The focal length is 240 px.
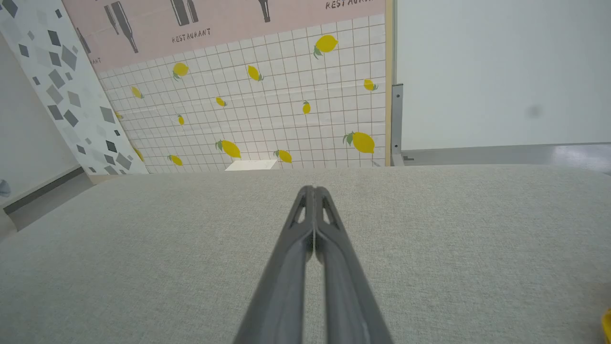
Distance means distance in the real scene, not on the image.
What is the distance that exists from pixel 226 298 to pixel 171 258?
106 millimetres

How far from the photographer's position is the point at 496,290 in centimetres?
18.9

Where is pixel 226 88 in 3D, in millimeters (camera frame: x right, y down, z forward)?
(-316, -326, 932)

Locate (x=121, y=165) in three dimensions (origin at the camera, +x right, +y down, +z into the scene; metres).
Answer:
(-1.073, -0.028, 1.331)

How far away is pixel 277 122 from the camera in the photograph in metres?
0.96

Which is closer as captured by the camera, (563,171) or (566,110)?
(563,171)

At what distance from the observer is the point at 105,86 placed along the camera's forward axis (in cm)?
106.3

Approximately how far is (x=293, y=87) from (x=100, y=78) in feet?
3.04

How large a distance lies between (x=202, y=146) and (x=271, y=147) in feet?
1.17

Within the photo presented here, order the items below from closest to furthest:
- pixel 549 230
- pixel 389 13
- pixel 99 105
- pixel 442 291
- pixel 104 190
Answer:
pixel 442 291, pixel 549 230, pixel 104 190, pixel 389 13, pixel 99 105

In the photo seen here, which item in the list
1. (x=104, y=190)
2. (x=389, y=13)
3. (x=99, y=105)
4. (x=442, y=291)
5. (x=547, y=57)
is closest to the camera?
(x=442, y=291)

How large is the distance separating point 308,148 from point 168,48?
2.215 feet

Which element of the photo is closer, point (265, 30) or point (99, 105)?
point (265, 30)

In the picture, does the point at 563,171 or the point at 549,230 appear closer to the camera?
the point at 549,230

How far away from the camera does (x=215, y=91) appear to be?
0.95 meters

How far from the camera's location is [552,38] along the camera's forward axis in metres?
0.75

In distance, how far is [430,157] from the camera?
3.477 feet

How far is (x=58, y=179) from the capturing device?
1.63 m

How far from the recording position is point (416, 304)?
0.624 feet

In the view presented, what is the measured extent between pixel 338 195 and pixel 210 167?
0.97 metres

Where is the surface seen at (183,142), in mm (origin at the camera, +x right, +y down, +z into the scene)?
(-593, -135, 1128)

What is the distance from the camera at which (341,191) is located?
13.97 inches

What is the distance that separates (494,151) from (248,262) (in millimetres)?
1142
